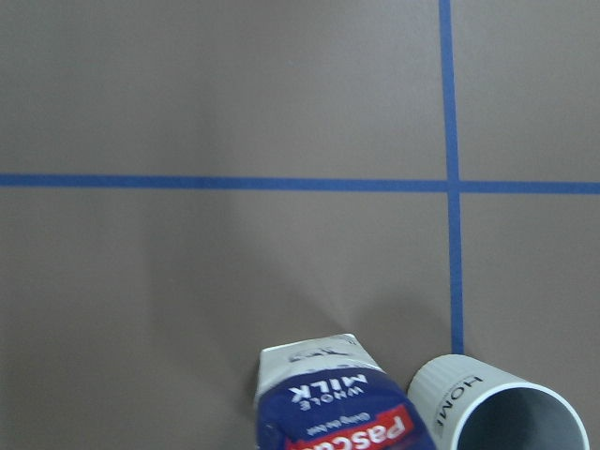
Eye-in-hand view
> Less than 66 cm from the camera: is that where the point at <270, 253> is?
Yes
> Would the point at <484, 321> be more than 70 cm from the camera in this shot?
No
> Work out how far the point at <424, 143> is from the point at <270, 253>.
Approximately 15.3 cm
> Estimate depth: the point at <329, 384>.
Approximately 21.9 cm
